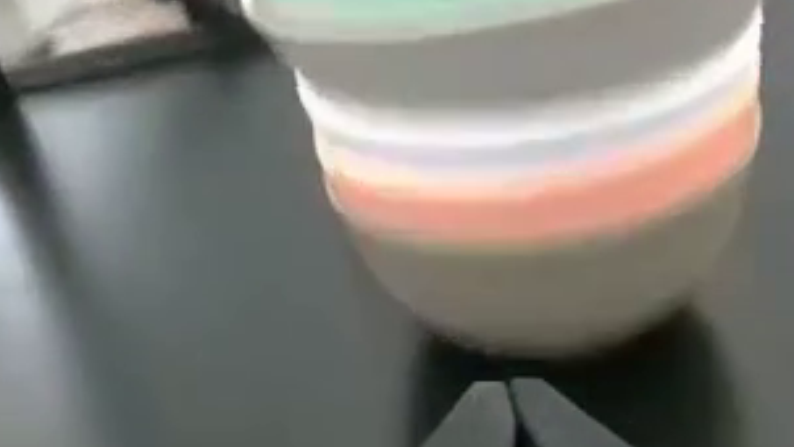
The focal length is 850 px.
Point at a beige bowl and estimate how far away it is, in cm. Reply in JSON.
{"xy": [566, 295], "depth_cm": 26.0}
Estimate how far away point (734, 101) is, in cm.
24.7
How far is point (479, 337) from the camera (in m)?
0.289
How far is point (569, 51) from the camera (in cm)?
20.7
